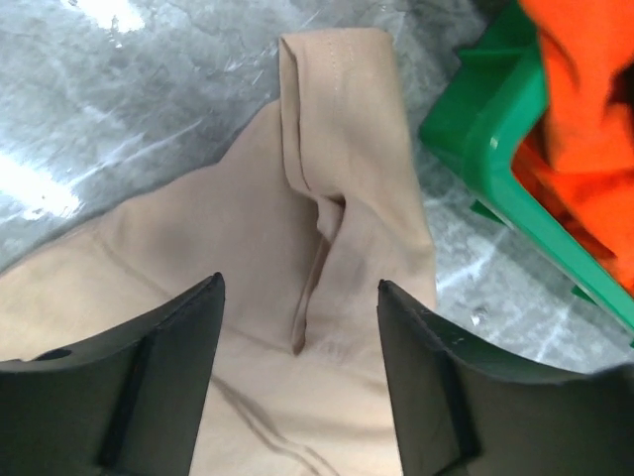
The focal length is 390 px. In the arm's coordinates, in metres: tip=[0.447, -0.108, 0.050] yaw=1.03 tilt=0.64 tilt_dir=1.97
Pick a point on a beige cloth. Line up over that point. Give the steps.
Beige cloth: at (307, 215)
Where the gripper would land: (271, 251)
Error right in the image ~ 0.017 m
Error up in the image ~ 0.016 m
Image right, in the arm's axes = (cos(yaw), sin(yaw)) = (cos(1.03), sin(1.03)) = (0.515, 0.857)
Image up, in the arm's axes = (-sin(yaw), cos(yaw)) = (-0.857, 0.515)
Move = error right * image right + error up * image up = 0.017 * (0.515, 0.857) + 0.016 * (-0.857, 0.515) = (-0.005, 0.023) m
New position = tip + move = (0.447, -0.108) + (-0.005, 0.023) = (0.442, -0.085) m
Distance to move = sqrt((-0.005)**2 + 0.023**2) = 0.024 m
Lined up before the move (within 0.02 m)? 0.024 >= 0.02, so no
